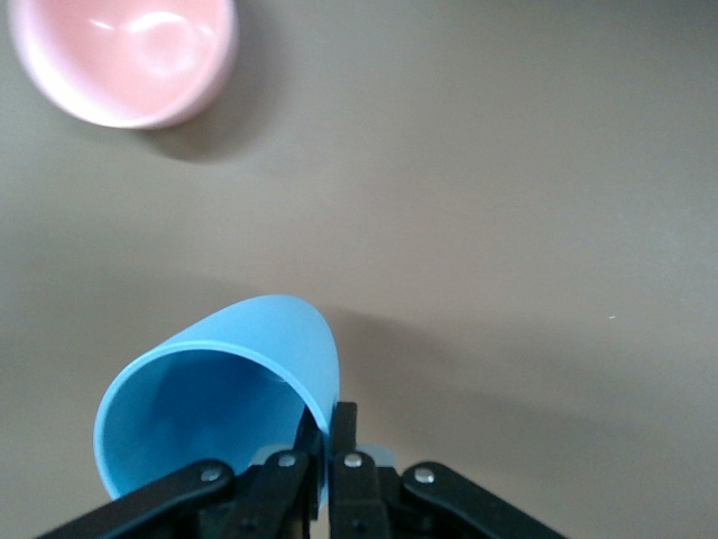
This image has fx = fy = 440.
<question>Range to the cup at <219, 398>? Report lengths in centimeters. Use a full sentence.</question>
<answer>The estimated depth of the cup at <219, 398> from the camera is 20 cm.</answer>
<question>What distance separates the pink bowl at <125, 57> from the camera? Report lengths in centimeters. Use a full sentence.</question>
<answer>Measured from the camera, the pink bowl at <125, 57> is 31 cm away.</answer>
<question>Along the viewing direction, how far away is pixel <318, 405>? Report lengths in centimeters. Use a full sentence.</question>
<answer>The estimated depth of pixel <318, 405> from the camera is 13 cm.</answer>
<question>Is pixel <488, 500> set back farther from the camera than pixel <590, 145>? Yes or no?</question>
<answer>No.</answer>
<question>what is distance of pixel <30, 226> to the camera
Report lengths in centimeters. Tell me briefly.</question>
<answer>Pixel <30, 226> appears at a camera distance of 34 cm.</answer>
<question>Judge whether pixel <307, 288> lies more than 70 cm away from the camera. Yes or no?</question>
<answer>No.</answer>
<question>Camera distance of pixel <605, 80>? Report lengths in centimeters. Tell me briefly.</question>
<answer>The image puts pixel <605, 80> at a depth of 30 cm.</answer>
<question>Report the depth value at pixel <147, 170>. Report lengths in centimeters. Tell me briefly.</question>
<answer>Measured from the camera, pixel <147, 170> is 33 cm away.</answer>
